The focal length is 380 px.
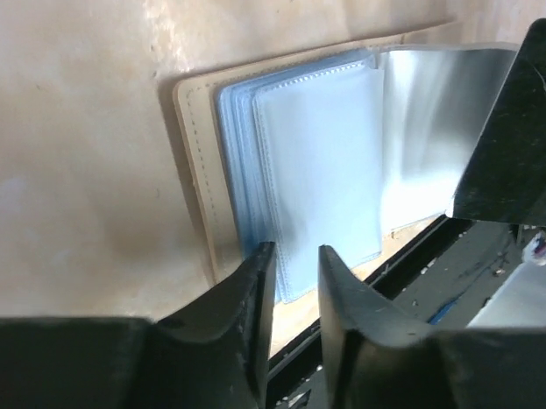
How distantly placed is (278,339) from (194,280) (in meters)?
0.07

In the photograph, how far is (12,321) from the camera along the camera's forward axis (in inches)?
1.38

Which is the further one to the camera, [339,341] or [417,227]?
[417,227]

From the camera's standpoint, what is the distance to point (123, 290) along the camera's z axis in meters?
0.13

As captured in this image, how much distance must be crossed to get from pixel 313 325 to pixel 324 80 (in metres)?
0.13

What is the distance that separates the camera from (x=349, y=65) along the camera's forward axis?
0.14m

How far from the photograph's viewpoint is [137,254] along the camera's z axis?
0.420 ft

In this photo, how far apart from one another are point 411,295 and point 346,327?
205mm

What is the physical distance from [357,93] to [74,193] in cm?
10.3

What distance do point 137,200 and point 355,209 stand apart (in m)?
0.09

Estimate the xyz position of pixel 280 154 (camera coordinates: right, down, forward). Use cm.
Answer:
(0.3, -1.8, 13.5)

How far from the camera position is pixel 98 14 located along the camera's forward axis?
0.10 m

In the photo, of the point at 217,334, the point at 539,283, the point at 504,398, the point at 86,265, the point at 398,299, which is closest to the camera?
the point at 504,398

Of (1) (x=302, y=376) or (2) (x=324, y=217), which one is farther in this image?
(1) (x=302, y=376)

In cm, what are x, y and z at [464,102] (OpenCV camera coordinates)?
(8.4, -4.5, 16.1)

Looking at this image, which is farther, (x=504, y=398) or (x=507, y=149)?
(x=507, y=149)

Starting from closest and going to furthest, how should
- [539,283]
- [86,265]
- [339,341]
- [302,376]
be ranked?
[339,341] < [86,265] < [302,376] < [539,283]

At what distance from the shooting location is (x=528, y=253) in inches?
14.82

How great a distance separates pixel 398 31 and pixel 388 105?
0.120 feet

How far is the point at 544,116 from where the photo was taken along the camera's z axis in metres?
0.13

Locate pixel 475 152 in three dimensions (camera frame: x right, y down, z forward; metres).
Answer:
(0.081, -0.021, 0.146)

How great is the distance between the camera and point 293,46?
136mm

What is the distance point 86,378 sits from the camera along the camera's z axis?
0.03m
